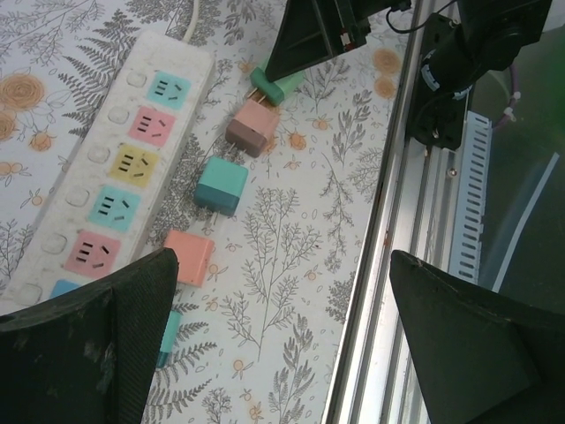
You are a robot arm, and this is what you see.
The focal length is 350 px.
Which way would a fan aimed from the teal plug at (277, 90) at the white strip at (532, 202) push the air, left or right as seen by the camera?
Answer: Right
If the white strip at (532, 202) and the power strip at (97, 223) traded places in a tray, with the power strip at (97, 223) moving to where the white strip at (532, 202) is, which way in the image would the power strip at (97, 223) move, left or right?
Answer: Right
To stop the power strip at (97, 223) from being pushed sideways into the teal plug, which side of the power strip at (97, 223) should a stopper go on, left or right, as the camera sees it?
Answer: Right
